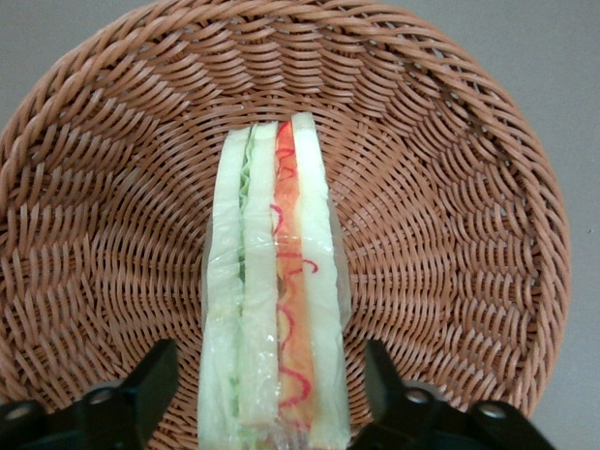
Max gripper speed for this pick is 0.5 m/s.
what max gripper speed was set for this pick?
0.5 m/s
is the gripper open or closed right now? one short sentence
The gripper is open, with a gap between its two fingers.
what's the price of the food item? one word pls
Unknown
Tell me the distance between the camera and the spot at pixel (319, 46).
7.0 in
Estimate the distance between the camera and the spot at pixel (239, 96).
8.2 in
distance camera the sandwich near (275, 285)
5.3 in
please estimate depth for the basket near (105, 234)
8.6 in
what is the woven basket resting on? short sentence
The basket is resting on a plain grey surface.
